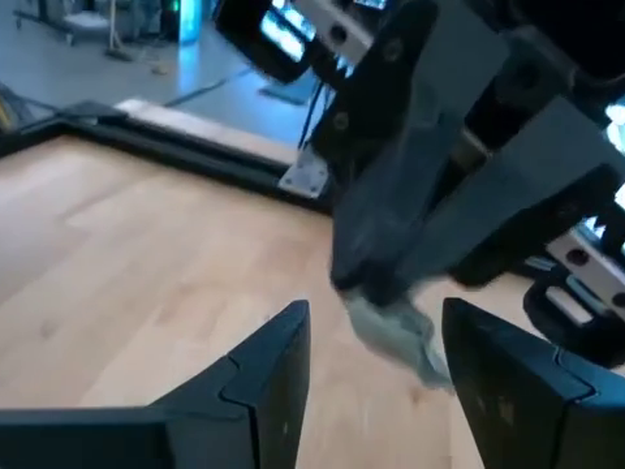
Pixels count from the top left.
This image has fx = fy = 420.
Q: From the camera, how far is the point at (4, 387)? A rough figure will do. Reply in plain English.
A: It's 253 millimetres away.
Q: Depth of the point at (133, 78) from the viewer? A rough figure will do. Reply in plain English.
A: The depth is 3302 millimetres.
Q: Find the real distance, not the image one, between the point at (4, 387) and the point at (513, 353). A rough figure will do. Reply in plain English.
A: I get 290 millimetres.
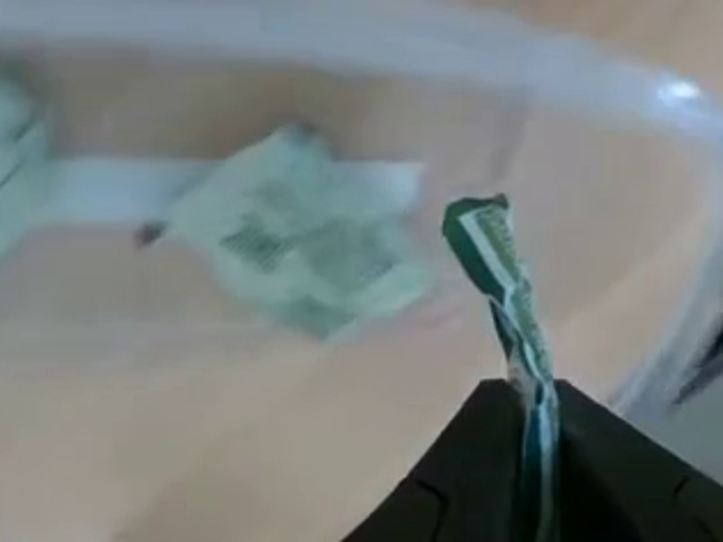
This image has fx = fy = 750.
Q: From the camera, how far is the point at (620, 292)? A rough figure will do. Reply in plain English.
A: It's 168 millimetres away.
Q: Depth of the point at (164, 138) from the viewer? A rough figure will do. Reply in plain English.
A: The depth is 114 millimetres.
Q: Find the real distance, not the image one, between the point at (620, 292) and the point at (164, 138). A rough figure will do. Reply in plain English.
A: I get 107 millimetres.
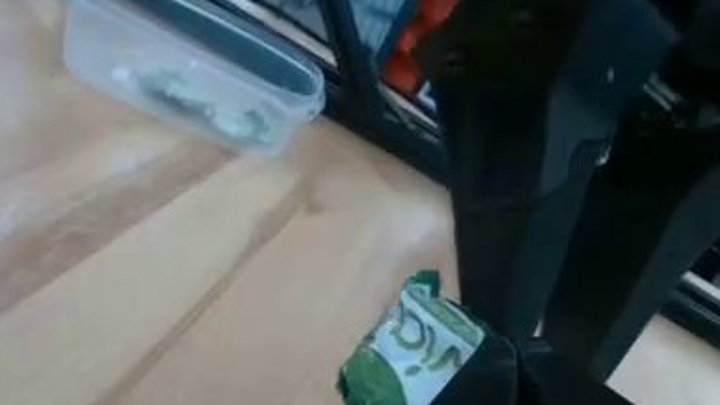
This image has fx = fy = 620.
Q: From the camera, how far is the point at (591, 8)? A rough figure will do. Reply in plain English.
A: It's 112 millimetres away.
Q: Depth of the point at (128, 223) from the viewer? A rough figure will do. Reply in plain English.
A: The depth is 276 millimetres.
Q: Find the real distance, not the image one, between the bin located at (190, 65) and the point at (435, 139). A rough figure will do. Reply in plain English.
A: I get 210 millimetres.
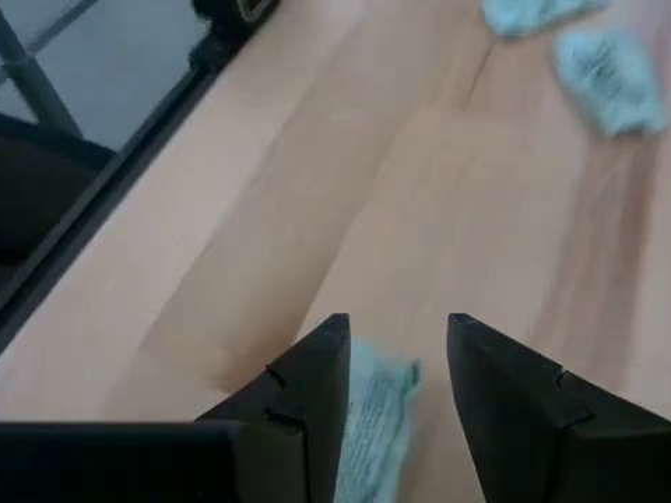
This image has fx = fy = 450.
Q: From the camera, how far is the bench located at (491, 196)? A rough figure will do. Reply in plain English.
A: It's 160 millimetres away.
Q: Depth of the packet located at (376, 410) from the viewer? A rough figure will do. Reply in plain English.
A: The depth is 126 millimetres.
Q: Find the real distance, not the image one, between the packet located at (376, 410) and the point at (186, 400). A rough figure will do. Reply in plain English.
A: I get 58 millimetres.
